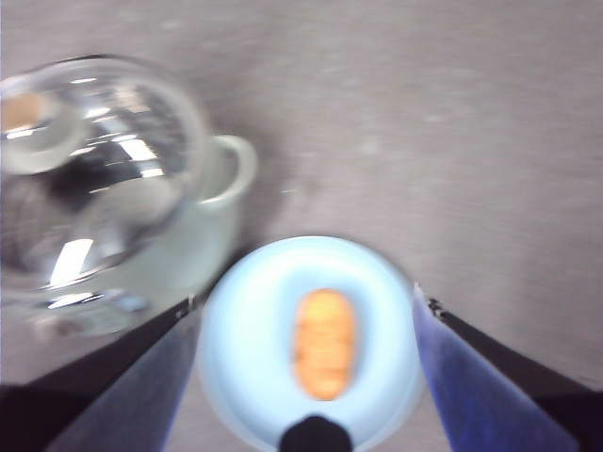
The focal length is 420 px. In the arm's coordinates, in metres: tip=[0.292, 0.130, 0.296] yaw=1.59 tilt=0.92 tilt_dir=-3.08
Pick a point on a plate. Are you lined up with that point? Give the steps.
Plate: pixel (246, 349)
Going straight down, the gripper lands at: (322, 419)
Offset right in the picture ~ -0.072 m
Offset up in the picture ~ 0.060 m
Picture right, in the arm's axes = (cos(yaw), sin(yaw)) = (cos(1.59), sin(1.59)) = (-0.019, 1.000)
Picture up, in the arm's axes = (-sin(yaw), cos(yaw)) = (-1.000, -0.019)
Move = offset right * picture right + offset up * picture up = -0.072 * (-0.019, 1.000) + 0.060 * (-1.000, -0.019) = (-0.059, -0.073) m
Target = tip + move = (0.292, 0.130) + (-0.059, -0.073) = (0.233, 0.057) m
Length of the move = sqrt((-0.059)**2 + (-0.073)**2) = 0.094 m
Lined up (within 0.02 m)? 0.094 >= 0.02, so no
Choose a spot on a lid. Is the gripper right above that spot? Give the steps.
Lid: pixel (86, 180)
Going straight down, the gripper lands at: (322, 419)
Offset right in the picture ~ -0.256 m
Offset up in the picture ~ 0.236 m
Picture right, in the arm's axes = (cos(yaw), sin(yaw)) = (cos(1.59), sin(1.59)) = (-0.019, 1.000)
Picture up, in the arm's axes = (-sin(yaw), cos(yaw)) = (-1.000, -0.019)
Move = offset right * picture right + offset up * picture up = -0.256 * (-0.019, 1.000) + 0.236 * (-1.000, -0.019) = (-0.231, -0.260) m
Target = tip + move = (0.292, 0.130) + (-0.231, -0.260) = (0.061, -0.130) m
Length of the move = sqrt((-0.231)**2 + (-0.260)**2) = 0.348 m
Lined up (within 0.02 m)? 0.348 >= 0.02, so no
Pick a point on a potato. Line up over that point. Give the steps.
Potato: pixel (325, 342)
Going straight down, the gripper lands at: (322, 419)
Offset right in the picture ~ 0.003 m
Offset up in the picture ~ 0.051 m
Picture right, in the arm's axes = (cos(yaw), sin(yaw)) = (cos(1.59), sin(1.59)) = (-0.019, 1.000)
Picture up, in the arm's axes = (-sin(yaw), cos(yaw)) = (-1.000, -0.019)
Move = offset right * picture right + offset up * picture up = 0.003 * (-0.019, 1.000) + 0.051 * (-1.000, -0.019) = (-0.051, 0.002) m
Target = tip + move = (0.292, 0.130) + (-0.051, 0.002) = (0.241, 0.132) m
Length of the move = sqrt((-0.051)**2 + 0.002**2) = 0.051 m
Lined up to begin with (within 0.02 m)? 0.051 >= 0.02, so no
